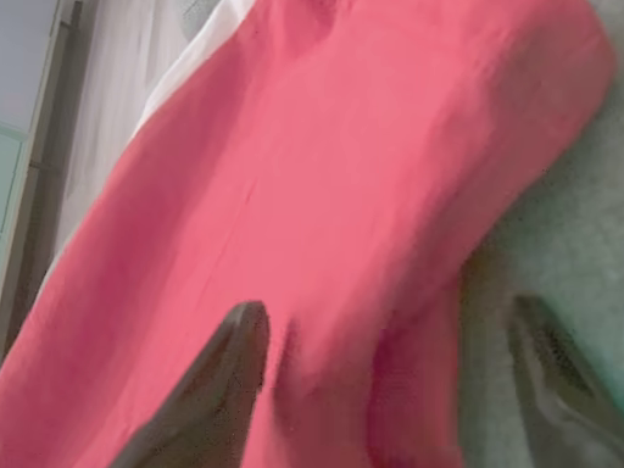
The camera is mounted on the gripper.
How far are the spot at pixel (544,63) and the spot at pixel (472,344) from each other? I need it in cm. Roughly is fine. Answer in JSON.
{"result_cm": 5}
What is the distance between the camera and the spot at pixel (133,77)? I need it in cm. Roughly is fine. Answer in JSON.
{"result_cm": 205}
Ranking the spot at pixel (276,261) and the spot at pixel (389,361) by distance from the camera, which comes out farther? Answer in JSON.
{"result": "spot at pixel (276,261)"}
